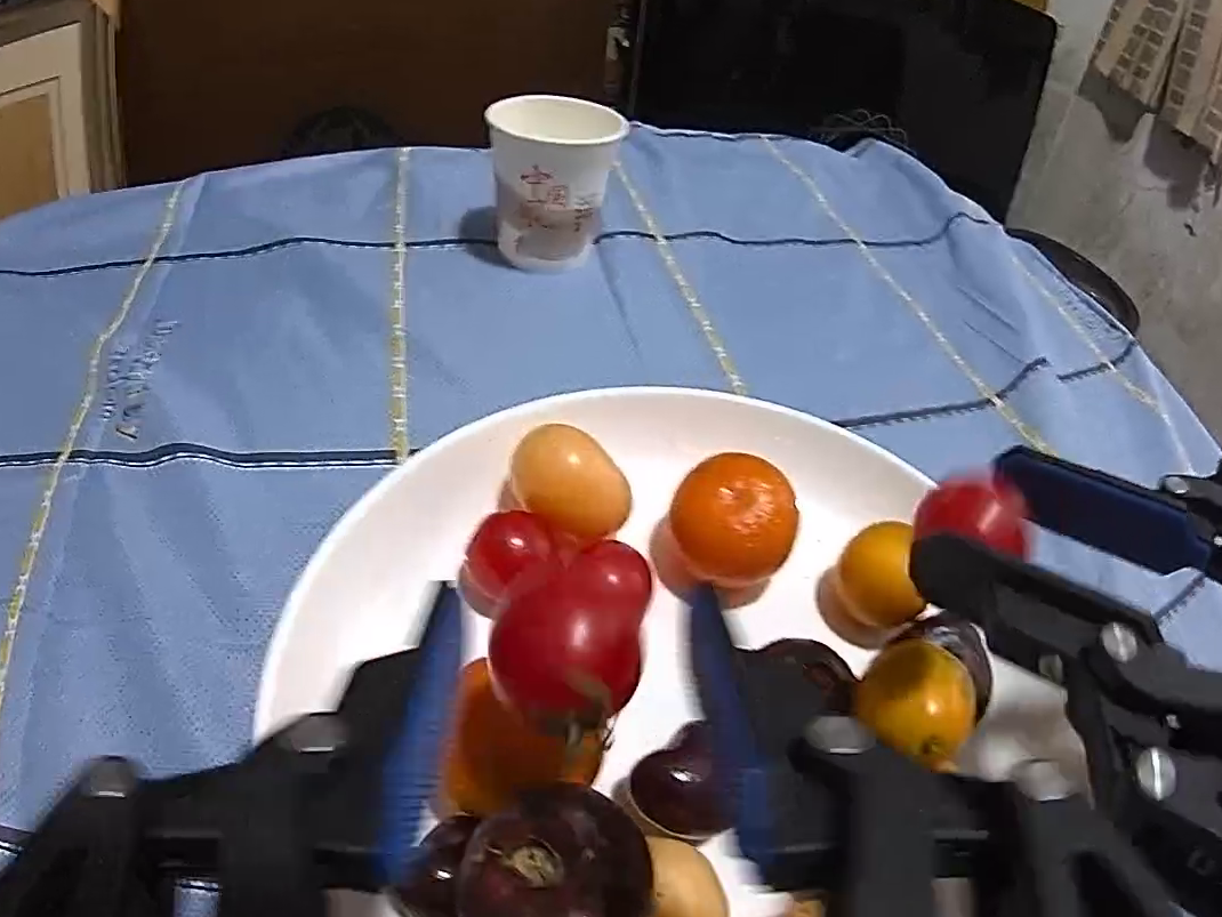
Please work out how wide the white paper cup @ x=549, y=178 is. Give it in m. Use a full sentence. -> The width across the white paper cup @ x=549, y=178 works out to 0.061 metres.
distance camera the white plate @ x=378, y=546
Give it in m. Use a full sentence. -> The estimated depth of the white plate @ x=378, y=546 from the camera is 0.208 metres.
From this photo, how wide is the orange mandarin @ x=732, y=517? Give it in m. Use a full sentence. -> The breadth of the orange mandarin @ x=732, y=517 is about 0.043 metres.
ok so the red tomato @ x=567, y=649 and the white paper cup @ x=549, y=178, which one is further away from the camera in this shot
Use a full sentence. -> Comparing the white paper cup @ x=549, y=178 and the red tomato @ x=567, y=649, the more distant object is the white paper cup.
